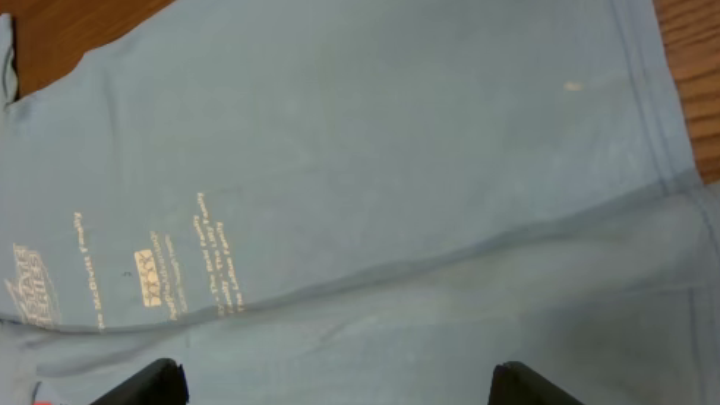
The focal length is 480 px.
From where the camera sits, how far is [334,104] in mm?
270

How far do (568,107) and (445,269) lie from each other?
0.316ft

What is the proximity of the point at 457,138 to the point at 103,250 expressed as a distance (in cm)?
27.2

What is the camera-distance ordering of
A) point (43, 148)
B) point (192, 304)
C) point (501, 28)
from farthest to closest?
point (43, 148)
point (192, 304)
point (501, 28)

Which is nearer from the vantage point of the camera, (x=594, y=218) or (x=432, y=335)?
(x=594, y=218)

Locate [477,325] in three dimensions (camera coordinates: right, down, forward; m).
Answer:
(0.059, 0.061, 0.239)

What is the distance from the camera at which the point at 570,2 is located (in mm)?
223

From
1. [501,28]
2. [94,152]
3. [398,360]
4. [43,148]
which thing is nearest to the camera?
[501,28]

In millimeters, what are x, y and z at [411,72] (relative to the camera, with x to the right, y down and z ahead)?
(27, -68, 252)

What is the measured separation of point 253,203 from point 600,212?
189 millimetres

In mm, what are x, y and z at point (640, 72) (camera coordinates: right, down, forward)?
(121, -56, 212)

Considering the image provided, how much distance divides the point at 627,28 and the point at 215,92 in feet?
0.751

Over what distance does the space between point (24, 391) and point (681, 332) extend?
1.547ft

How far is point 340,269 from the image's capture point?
0.881 ft

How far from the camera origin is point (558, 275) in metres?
0.224

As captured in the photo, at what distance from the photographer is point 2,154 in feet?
1.304

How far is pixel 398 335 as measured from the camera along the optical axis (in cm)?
25.5

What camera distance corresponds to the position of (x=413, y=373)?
0.825ft

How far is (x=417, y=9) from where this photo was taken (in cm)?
25.1

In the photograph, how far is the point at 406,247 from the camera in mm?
253

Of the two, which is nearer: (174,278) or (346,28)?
(346,28)

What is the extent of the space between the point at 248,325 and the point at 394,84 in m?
0.171

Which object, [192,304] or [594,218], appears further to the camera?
[192,304]
